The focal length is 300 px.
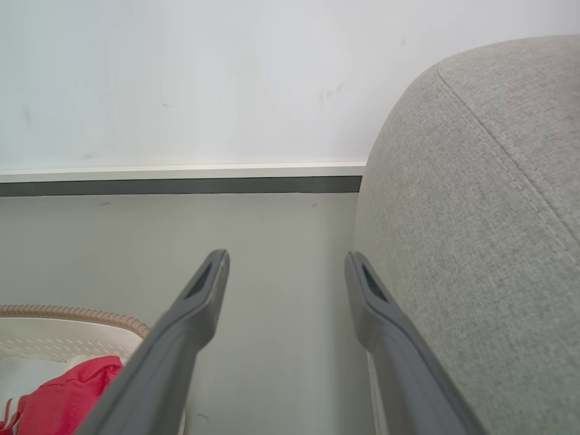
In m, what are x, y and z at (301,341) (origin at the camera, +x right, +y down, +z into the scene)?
(0.015, 0.176, 0.405)

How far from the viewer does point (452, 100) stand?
0.640 feet

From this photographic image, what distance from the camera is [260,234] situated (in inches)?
22.15

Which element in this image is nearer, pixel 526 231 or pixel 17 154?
pixel 526 231

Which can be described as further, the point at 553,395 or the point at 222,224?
the point at 222,224

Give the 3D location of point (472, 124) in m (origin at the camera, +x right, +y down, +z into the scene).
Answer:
(0.104, -0.053, 0.170)

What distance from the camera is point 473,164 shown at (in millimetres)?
154

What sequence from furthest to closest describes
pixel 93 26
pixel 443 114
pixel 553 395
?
pixel 93 26 → pixel 443 114 → pixel 553 395

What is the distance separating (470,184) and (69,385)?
14.98 inches

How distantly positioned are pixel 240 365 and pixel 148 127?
454 mm

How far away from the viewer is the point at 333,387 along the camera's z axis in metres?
0.36

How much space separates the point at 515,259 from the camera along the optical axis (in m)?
0.11

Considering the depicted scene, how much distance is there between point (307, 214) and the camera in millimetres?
594

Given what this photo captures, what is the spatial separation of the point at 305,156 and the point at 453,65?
372 mm

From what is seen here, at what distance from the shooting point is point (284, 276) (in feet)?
1.60

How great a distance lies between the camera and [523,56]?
190 mm

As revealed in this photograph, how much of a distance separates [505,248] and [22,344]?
18.41 inches

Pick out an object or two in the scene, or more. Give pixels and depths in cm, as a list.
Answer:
- baseboard (135,181): 64.1 cm
- seat (509,212): 12.5 cm
